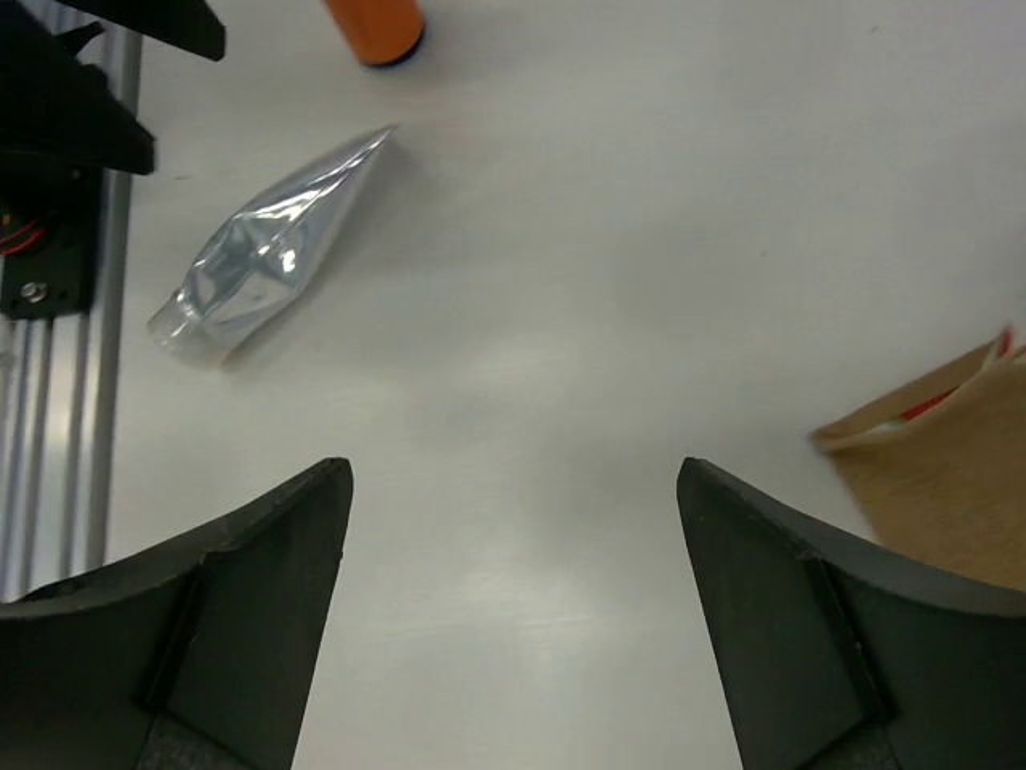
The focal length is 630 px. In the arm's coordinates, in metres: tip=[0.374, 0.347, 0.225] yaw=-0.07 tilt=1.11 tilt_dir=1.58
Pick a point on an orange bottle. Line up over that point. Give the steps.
Orange bottle: pixel (382, 31)
Going straight down, the gripper lands at: (574, 514)
Gap right in the picture ≈ -0.116 m
Gap up in the picture ≈ 0.311 m
Picture right, in the arm's axes = (cos(yaw), sin(yaw)) = (cos(-0.07), sin(-0.07)) = (0.998, -0.070)
Picture up, in the arm's axes = (-sin(yaw), cos(yaw)) = (0.070, 0.998)
Move = gap right × picture right + gap up × picture up = -0.116 × (0.998, -0.070) + 0.311 × (0.070, 0.998) = (-0.094, 0.318) m
New position = tip + move = (0.374, 0.347) + (-0.094, 0.318) = (0.280, 0.665) m
Distance to move = √((-0.094)² + 0.318²) = 0.332 m
Lined up before the move (within 0.02 m)? 0.332 ≥ 0.02, so no
